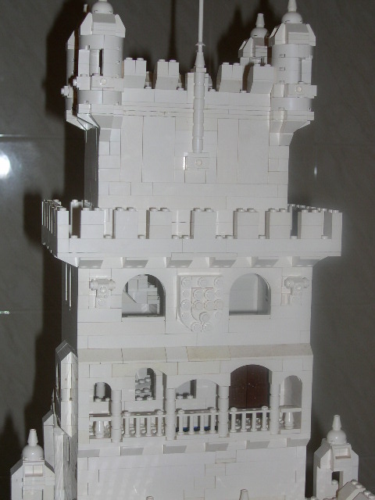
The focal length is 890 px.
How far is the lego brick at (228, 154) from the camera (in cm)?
66.8
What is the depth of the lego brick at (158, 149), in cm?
65.6
